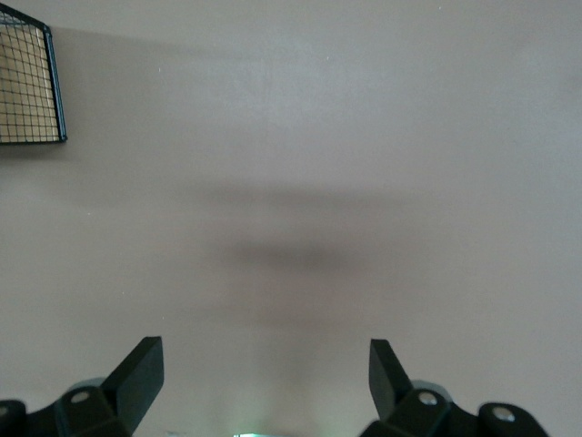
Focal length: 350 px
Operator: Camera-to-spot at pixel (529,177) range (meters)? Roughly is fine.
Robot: 0.53 m.
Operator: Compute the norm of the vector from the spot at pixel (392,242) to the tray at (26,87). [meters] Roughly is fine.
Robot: 0.55 m.
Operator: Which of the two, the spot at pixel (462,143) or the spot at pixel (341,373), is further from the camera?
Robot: The spot at pixel (341,373).
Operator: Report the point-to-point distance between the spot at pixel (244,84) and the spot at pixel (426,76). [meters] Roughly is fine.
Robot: 0.26 m.
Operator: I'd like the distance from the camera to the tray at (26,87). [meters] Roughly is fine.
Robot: 0.45 m.
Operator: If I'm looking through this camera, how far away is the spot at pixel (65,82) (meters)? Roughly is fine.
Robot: 0.50 m.
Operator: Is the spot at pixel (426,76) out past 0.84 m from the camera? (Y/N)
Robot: N.
